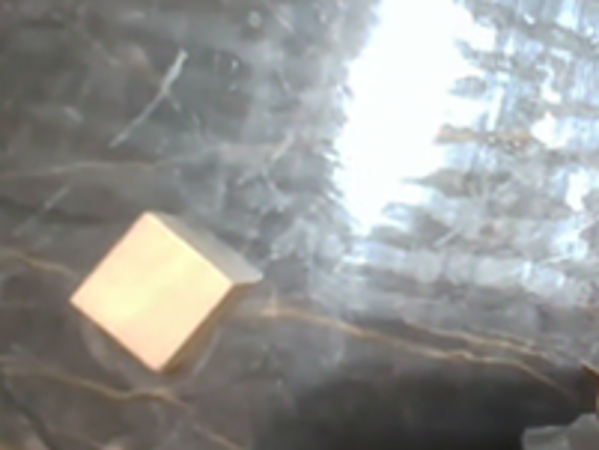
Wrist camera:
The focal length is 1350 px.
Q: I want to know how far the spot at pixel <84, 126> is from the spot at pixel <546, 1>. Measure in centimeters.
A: 8.8
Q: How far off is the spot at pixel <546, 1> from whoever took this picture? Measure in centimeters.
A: 24.6
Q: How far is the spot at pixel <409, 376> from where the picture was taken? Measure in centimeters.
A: 24.7
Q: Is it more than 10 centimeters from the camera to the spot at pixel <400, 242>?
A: Yes
